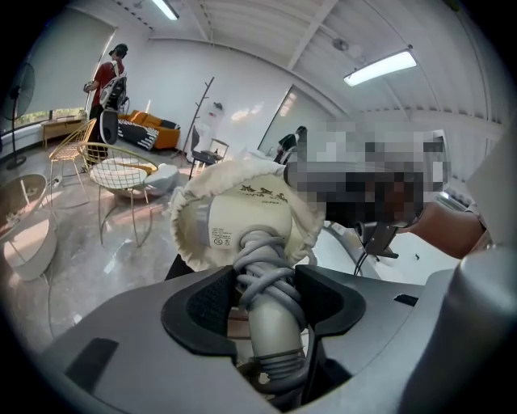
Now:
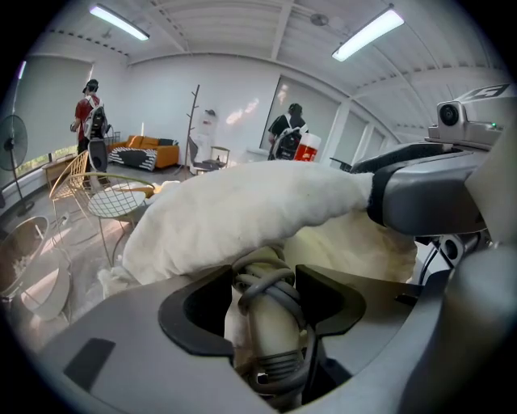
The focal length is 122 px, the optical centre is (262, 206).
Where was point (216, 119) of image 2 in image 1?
[222, 113]
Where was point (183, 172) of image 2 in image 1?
[180, 158]
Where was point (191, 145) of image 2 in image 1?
[193, 133]
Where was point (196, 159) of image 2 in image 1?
[196, 148]
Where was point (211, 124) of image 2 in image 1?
[215, 117]
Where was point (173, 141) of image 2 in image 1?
[175, 125]
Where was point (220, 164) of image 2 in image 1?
[217, 157]
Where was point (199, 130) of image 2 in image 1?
[204, 120]
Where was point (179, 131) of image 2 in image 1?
[183, 116]
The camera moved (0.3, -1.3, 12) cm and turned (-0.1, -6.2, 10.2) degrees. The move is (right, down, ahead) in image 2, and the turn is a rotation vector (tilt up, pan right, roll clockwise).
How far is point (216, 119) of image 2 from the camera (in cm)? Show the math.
Same point in image 1: (222, 113)
Lens distortion: too large to triangulate
Estimated depth ≈ 214.8 cm
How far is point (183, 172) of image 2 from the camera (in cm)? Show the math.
Same point in image 1: (180, 158)
Lens distortion: too large to triangulate
Estimated depth ≈ 227.5 cm
